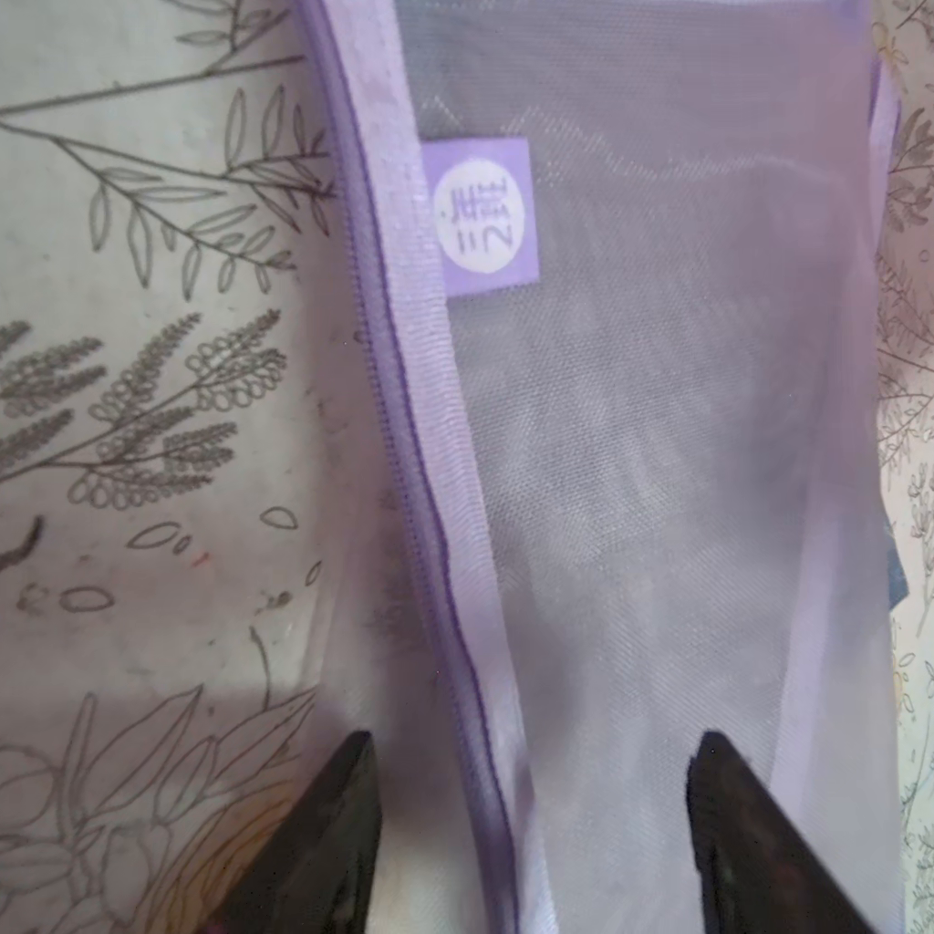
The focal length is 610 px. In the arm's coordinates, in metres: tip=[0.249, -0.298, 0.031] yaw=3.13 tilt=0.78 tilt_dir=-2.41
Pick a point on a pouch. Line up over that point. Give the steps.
Pouch: at (636, 409)
Where the gripper would land: (514, 732)
Gap right in the picture ≈ 0.026 m
Gap up in the picture ≈ 0.050 m
Picture right, in the arm's axes = (cos(yaw), sin(yaw)) = (cos(3.13), sin(3.13)) = (-1.000, 0.012)
Picture up, in the arm's axes = (-sin(yaw), cos(yaw)) = (-0.012, -1.000)
Move = gap right × picture right + gap up × picture up = 0.026 × (-1.000, 0.012) + 0.050 × (-0.012, -1.000) = (-0.027, -0.050) m
New position = tip + move = (0.249, -0.298) + (-0.027, -0.050) = (0.222, -0.348) m
Distance to move = √((-0.027)² + (-0.050)²) = 0.057 m
Lined up before the move (within 0.02 m)? 0.057 ≥ 0.02, so no
